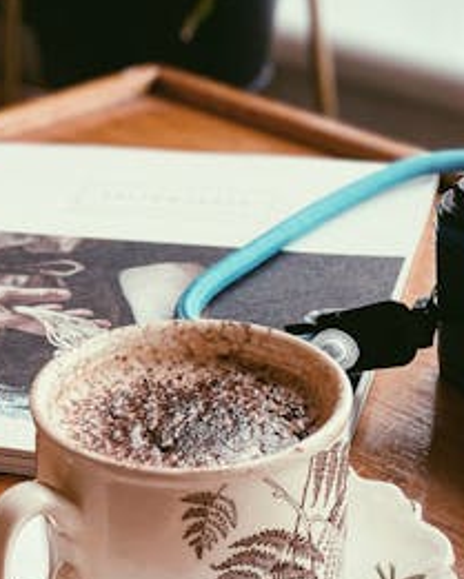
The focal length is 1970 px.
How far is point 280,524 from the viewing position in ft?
2.05

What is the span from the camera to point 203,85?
1.19 m

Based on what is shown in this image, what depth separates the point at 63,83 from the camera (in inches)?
57.2

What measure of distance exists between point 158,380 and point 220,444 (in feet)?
0.18

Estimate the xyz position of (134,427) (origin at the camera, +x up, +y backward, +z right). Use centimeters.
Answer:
(-5, -65, -3)

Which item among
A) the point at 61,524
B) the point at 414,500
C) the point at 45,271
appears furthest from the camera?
the point at 45,271

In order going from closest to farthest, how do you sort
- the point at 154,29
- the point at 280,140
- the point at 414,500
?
the point at 414,500
the point at 280,140
the point at 154,29

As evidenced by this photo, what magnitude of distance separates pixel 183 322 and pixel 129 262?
22 cm

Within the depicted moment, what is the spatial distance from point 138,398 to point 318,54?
908mm

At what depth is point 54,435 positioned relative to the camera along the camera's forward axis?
63cm

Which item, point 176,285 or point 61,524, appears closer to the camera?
point 61,524

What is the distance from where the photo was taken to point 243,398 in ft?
2.21

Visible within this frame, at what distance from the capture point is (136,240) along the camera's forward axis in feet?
3.12

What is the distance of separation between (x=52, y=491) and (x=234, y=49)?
85cm

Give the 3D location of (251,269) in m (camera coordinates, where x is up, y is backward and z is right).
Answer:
(0.01, -0.91, 0.01)

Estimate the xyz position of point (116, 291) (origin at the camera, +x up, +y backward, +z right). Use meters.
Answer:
(0.00, -0.90, -0.05)

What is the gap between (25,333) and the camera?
2.85 feet

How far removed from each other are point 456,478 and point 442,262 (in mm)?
89

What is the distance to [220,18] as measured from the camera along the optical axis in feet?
4.65

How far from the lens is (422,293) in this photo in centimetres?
92

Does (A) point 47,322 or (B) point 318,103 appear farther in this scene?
(B) point 318,103

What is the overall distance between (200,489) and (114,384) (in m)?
0.08
